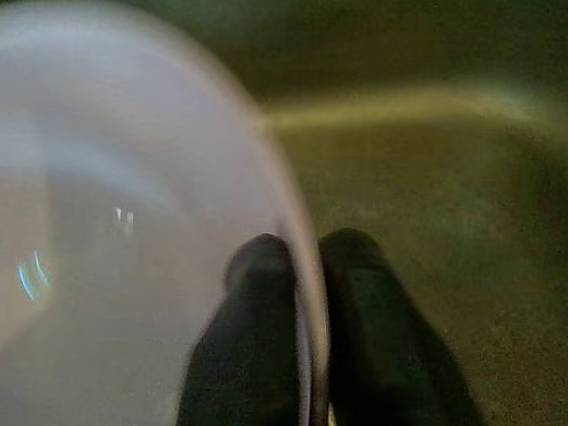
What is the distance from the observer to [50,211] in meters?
0.122

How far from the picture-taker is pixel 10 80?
111 millimetres

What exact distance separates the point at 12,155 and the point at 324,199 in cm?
16.9

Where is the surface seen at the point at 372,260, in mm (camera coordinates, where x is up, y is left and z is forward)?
(-8, -15, 75)

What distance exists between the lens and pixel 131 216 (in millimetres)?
119

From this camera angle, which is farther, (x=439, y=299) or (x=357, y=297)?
(x=439, y=299)

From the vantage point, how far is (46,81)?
11.1cm

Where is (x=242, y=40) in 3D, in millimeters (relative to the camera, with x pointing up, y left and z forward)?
(91, 22, 231)

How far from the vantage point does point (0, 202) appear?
120 mm

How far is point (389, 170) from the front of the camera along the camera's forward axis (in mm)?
263

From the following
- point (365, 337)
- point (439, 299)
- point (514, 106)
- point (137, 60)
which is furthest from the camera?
point (514, 106)

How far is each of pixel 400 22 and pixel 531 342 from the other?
0.169 meters

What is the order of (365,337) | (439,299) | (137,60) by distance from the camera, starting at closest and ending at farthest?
1. (365,337)
2. (137,60)
3. (439,299)

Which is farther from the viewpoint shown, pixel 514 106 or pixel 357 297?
pixel 514 106

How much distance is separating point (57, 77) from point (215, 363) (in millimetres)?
89

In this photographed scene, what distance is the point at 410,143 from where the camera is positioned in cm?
26.7

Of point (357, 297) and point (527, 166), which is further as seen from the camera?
point (527, 166)

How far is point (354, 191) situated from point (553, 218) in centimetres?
10.5

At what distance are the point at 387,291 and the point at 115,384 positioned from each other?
0.079 meters

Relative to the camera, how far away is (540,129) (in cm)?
24.8

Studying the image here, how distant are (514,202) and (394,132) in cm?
7.8

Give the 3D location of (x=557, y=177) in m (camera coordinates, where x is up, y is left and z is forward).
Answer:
(0.019, -0.148, 0.242)

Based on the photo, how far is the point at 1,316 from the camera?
0.119 m
